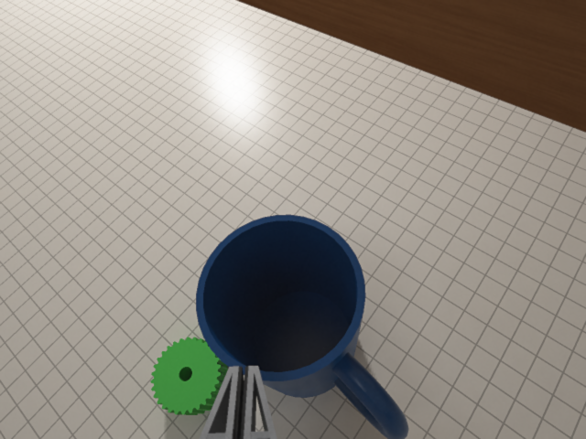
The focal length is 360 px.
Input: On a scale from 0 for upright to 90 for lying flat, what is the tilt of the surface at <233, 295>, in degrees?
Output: 0°
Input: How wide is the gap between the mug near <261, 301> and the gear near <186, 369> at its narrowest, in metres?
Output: 0.015 m
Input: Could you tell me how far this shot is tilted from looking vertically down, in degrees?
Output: 30°
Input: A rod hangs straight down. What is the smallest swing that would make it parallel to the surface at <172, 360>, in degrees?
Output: 90°
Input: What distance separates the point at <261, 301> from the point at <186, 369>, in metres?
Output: 0.059 m
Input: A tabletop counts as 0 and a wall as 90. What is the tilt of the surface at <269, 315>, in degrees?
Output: 0°
